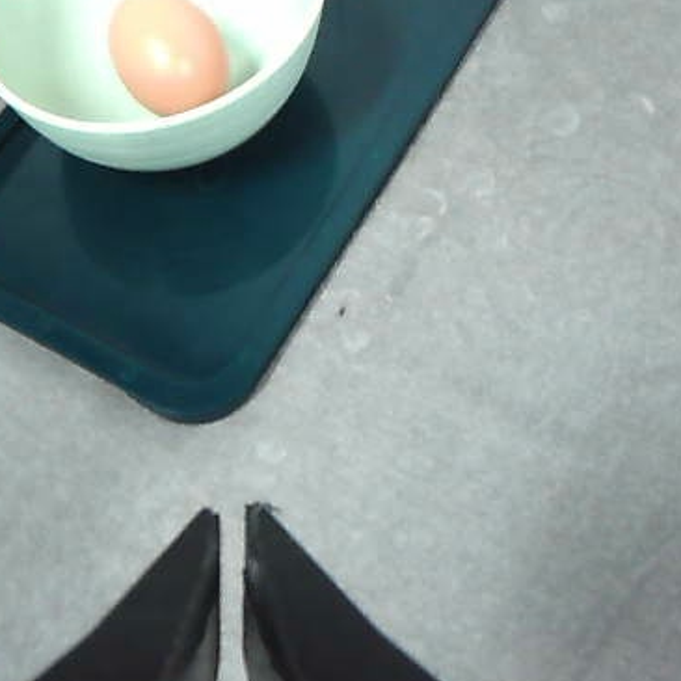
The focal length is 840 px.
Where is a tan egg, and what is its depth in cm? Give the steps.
Pixel: (168, 51)
Edges: (119, 77), (214, 22)
Size in the image = sqrt((214 - 119)**2 + (77 - 22)**2) = 110 px
True size ~ 4.3 cm
Distance from the camera = focal length * true size / size in the image = 840 * 4.3 / 110 = 32.8 cm
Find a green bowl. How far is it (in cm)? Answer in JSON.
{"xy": [66, 79], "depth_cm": 33.4}
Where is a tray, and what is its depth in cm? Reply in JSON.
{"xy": [231, 244], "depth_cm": 32.4}
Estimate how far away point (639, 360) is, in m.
0.28
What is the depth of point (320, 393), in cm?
29.6
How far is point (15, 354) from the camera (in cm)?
32.1
